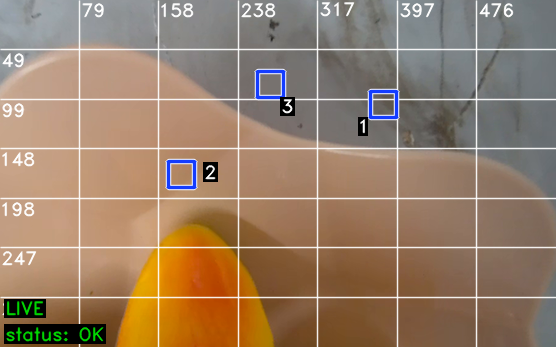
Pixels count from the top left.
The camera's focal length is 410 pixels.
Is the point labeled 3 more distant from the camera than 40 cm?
no

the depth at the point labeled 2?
10.0 cm

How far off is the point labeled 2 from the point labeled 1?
9.2 cm

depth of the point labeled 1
16.5 cm

